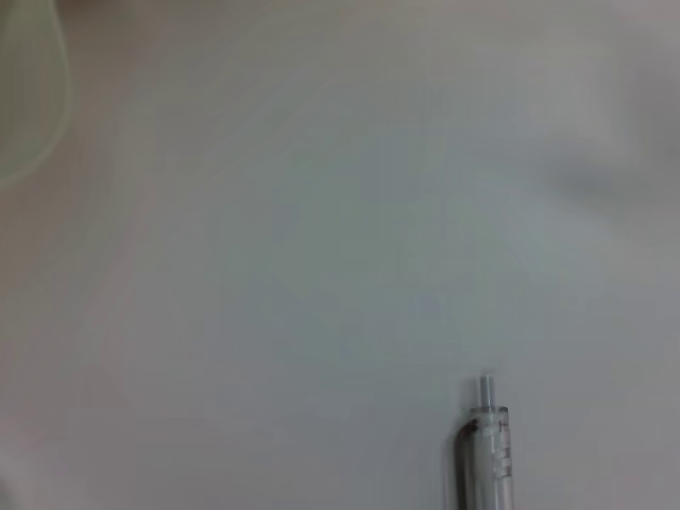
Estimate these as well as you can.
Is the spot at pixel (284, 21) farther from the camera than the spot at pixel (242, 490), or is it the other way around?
the spot at pixel (284, 21)
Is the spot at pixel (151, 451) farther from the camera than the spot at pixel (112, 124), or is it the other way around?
the spot at pixel (112, 124)
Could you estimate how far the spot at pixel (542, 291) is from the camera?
219 millimetres
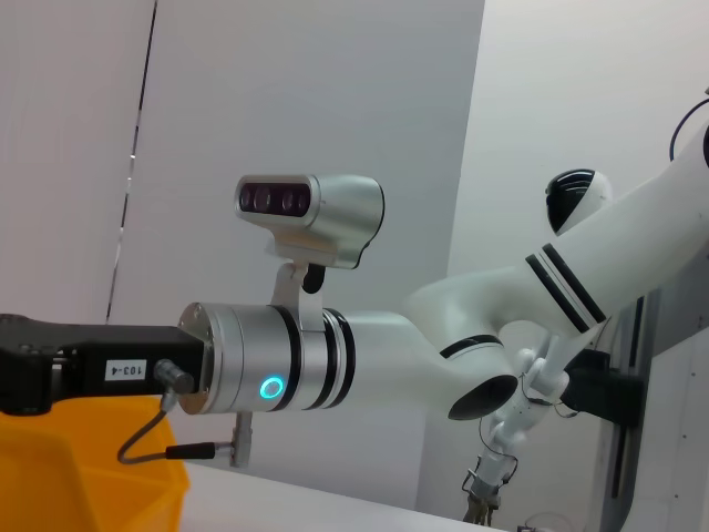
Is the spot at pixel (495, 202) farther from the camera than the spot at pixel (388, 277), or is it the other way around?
the spot at pixel (495, 202)
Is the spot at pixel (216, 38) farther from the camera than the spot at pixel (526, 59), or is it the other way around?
the spot at pixel (526, 59)
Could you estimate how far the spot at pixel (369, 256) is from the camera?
805 millimetres
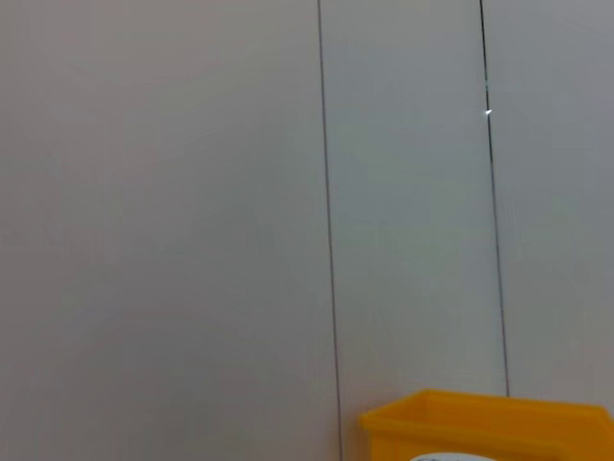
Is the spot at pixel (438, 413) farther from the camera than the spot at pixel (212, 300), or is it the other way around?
the spot at pixel (438, 413)
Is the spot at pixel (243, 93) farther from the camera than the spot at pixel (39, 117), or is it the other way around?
the spot at pixel (243, 93)
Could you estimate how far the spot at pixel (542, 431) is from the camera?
574 millimetres
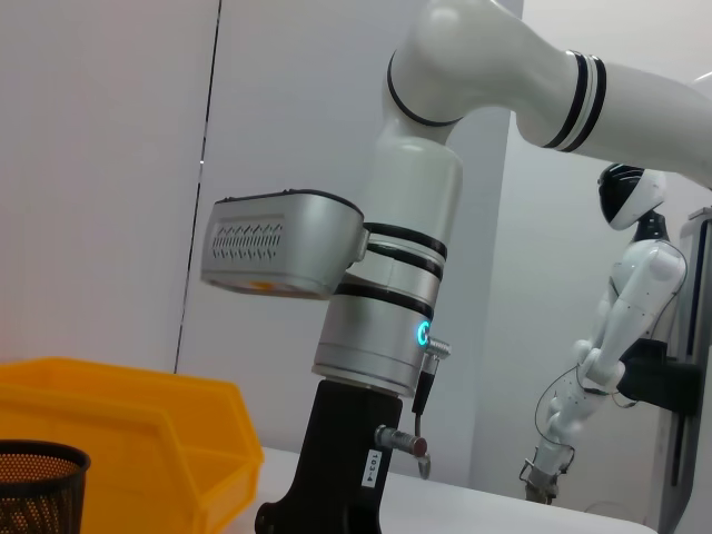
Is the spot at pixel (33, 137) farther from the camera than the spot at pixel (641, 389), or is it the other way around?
the spot at pixel (641, 389)
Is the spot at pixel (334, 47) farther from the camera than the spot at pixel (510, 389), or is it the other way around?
the spot at pixel (510, 389)
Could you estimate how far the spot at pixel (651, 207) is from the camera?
2002 millimetres
